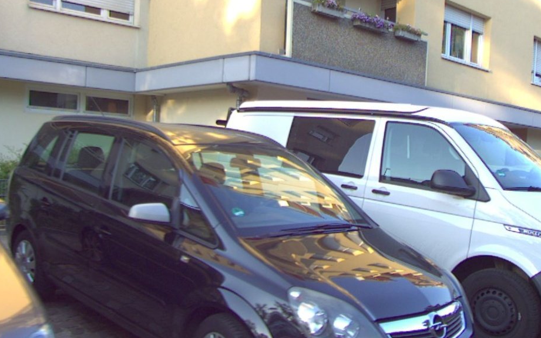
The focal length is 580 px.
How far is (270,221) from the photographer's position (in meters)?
3.60

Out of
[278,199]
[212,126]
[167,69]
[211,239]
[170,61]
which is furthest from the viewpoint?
[170,61]

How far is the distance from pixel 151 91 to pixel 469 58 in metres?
8.71

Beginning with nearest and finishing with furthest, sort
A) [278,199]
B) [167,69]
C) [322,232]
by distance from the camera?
[322,232] → [278,199] → [167,69]

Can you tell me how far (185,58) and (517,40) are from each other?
1039 cm

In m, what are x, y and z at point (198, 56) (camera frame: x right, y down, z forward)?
(-1.50, -2.23, 12.02)

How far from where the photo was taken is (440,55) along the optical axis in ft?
48.1

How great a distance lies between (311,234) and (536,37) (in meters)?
17.2

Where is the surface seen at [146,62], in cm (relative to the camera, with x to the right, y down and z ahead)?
(-288, -236, 1343)

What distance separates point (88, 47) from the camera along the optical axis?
1259 cm

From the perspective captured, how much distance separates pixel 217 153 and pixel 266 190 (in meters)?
1.10

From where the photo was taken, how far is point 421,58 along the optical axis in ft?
44.2

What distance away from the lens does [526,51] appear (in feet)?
58.2

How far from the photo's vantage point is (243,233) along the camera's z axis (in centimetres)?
338

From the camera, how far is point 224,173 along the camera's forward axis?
17.1ft

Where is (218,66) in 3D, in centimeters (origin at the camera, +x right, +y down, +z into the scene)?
(-95, -175, 1041)

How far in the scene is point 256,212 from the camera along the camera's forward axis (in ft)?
12.4

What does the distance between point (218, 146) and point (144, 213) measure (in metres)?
0.85

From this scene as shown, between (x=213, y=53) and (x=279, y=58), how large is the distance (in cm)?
212

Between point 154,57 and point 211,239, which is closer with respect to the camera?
point 211,239

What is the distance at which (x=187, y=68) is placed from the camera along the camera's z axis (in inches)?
439

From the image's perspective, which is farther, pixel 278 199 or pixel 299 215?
pixel 278 199

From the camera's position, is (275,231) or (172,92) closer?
(275,231)
